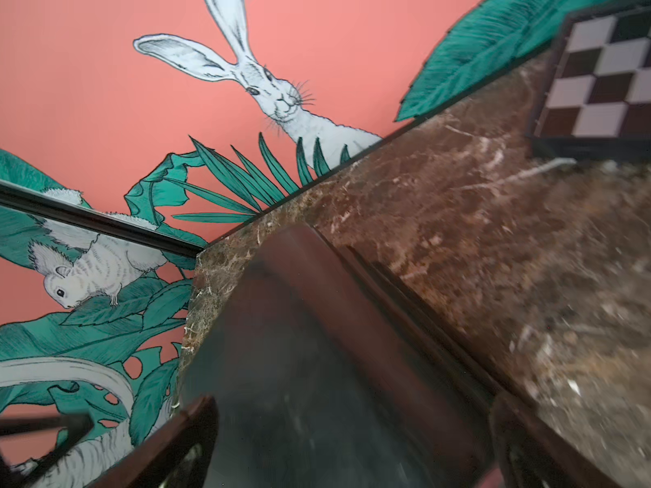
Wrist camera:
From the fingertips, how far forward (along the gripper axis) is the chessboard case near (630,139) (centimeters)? 16.9 cm.
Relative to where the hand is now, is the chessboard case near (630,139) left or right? Right!
